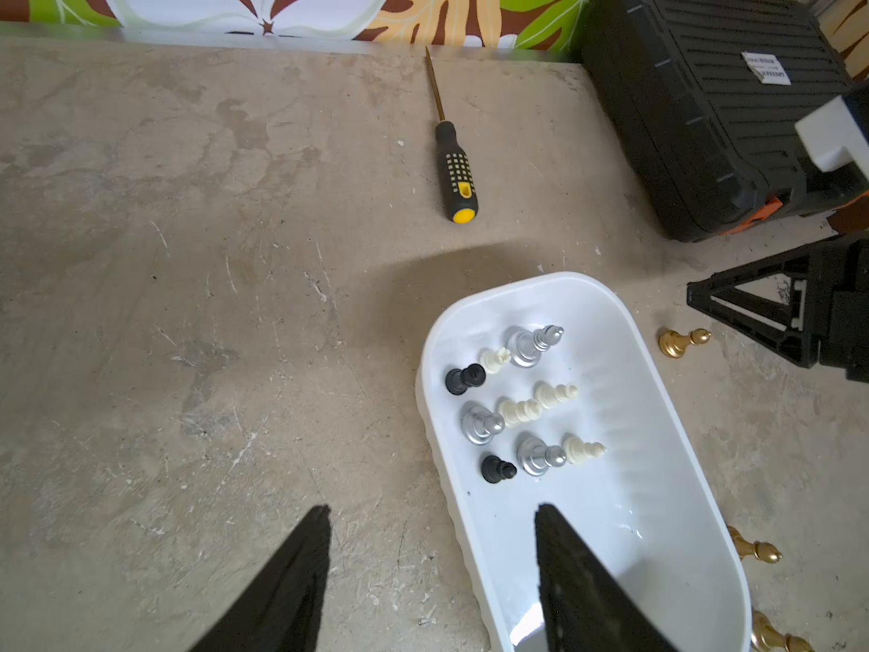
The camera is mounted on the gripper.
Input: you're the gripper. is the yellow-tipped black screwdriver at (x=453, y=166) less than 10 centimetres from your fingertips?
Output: No
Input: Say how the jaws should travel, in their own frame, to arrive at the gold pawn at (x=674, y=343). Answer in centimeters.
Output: 22.0 centimetres right; 8.2 centimetres down; 23.0 centimetres forward
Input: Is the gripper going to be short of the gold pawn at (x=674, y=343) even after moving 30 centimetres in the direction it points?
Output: No
